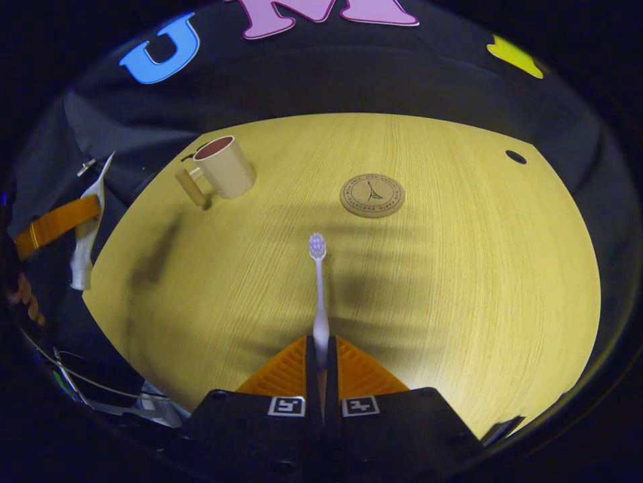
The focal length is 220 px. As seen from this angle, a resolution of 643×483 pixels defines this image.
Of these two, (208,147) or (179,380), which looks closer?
(179,380)

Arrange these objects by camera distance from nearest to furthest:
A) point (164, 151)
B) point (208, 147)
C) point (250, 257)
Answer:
1. point (250, 257)
2. point (208, 147)
3. point (164, 151)

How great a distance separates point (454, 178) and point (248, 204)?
0.353 metres

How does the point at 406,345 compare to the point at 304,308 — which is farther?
the point at 304,308

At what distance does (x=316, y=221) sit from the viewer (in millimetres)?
297

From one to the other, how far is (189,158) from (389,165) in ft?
1.792

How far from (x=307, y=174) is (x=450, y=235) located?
10.17 inches

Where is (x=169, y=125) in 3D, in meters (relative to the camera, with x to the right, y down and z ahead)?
(-0.542, -0.489, 0.525)

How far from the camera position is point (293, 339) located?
0.209 m

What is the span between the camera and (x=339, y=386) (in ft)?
0.258

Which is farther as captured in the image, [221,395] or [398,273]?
[398,273]

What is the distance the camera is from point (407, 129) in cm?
40.6

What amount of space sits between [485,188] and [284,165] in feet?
1.229

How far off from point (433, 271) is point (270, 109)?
612mm

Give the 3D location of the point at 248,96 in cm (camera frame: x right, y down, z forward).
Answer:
(-19.9, -46.3, 45.0)

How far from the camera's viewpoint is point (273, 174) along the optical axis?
38.5 centimetres

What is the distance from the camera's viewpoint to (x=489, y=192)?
268 millimetres

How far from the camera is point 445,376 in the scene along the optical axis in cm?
15.2

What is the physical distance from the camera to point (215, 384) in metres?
0.184

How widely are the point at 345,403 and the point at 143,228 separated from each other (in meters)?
0.546

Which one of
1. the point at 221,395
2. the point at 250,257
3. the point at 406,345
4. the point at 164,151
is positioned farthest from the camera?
the point at 164,151

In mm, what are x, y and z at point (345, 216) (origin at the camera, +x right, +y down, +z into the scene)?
(34, -39, 293)

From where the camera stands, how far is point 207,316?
0.241 m
